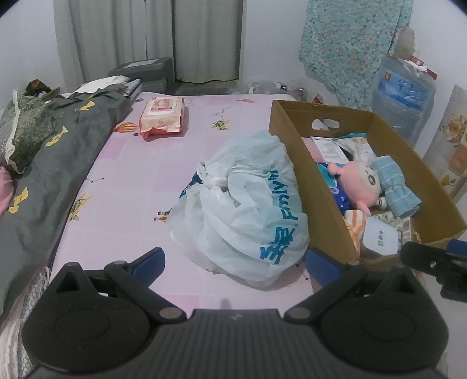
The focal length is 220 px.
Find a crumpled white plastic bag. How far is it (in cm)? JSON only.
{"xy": [248, 204], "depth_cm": 24.7}
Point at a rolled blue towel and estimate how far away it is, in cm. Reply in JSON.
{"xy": [394, 187], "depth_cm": 38.1}
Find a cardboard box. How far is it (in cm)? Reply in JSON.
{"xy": [295, 140], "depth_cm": 33.5}
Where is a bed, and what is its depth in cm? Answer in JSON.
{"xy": [123, 181], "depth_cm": 40.4}
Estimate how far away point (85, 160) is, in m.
0.404
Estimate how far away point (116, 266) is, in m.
0.085
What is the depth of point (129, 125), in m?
0.547
